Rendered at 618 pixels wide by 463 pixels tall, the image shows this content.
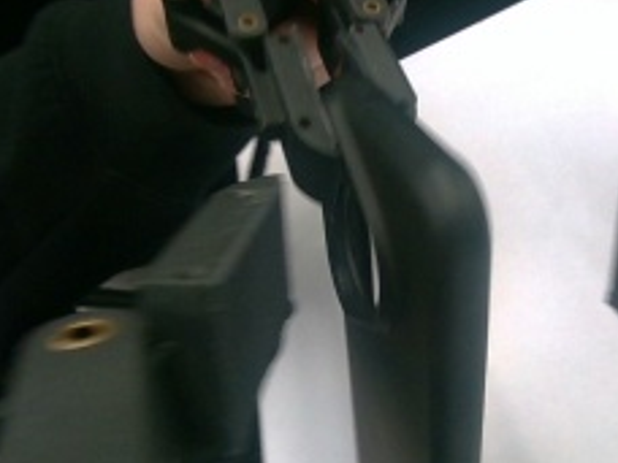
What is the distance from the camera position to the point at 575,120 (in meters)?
0.365

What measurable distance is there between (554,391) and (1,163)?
298 mm

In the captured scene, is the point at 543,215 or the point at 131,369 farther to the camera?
the point at 543,215

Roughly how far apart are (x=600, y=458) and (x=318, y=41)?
19.6 cm

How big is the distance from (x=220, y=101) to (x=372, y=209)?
203mm

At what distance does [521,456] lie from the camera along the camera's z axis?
23.8 centimetres

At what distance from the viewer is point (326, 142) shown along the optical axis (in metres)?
0.135

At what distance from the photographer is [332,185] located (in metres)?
0.139

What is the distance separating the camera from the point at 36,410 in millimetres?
67

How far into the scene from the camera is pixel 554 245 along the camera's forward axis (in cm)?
30.5

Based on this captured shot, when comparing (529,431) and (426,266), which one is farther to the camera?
(529,431)

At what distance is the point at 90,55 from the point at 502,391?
0.835 feet

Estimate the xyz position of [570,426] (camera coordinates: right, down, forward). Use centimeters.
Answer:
(11.1, 8.3, 23.6)

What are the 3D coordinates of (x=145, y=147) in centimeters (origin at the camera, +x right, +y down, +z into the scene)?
(-8.1, -4.3, 31.8)

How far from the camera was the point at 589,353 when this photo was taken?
25.3cm

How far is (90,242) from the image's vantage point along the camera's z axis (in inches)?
14.09

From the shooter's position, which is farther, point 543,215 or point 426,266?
point 543,215
